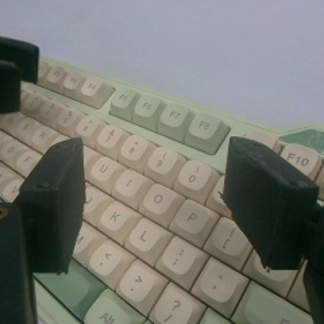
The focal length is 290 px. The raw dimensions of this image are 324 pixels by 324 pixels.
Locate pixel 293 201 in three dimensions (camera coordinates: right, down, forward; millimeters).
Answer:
(32, 10, 76)

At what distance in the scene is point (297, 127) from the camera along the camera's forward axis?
0.156 m

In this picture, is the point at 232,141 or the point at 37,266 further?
the point at 232,141

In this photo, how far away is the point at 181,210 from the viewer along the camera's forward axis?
0.140m

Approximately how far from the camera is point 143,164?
15.9cm

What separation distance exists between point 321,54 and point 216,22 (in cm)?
9.6

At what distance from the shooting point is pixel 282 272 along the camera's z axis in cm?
11.8

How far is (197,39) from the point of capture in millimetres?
265

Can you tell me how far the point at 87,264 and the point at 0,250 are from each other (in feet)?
0.285

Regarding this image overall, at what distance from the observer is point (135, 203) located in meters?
0.150

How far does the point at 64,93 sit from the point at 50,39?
0.495 feet

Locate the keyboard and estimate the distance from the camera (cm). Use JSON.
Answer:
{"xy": [146, 167], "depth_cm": 15.7}

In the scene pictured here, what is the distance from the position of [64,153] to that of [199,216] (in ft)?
0.242

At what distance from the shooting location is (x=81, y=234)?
14.3 cm

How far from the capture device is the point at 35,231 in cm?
7.1

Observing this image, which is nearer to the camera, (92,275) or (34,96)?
(92,275)

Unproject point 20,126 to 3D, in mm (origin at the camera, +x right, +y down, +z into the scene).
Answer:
(-99, -25, 197)
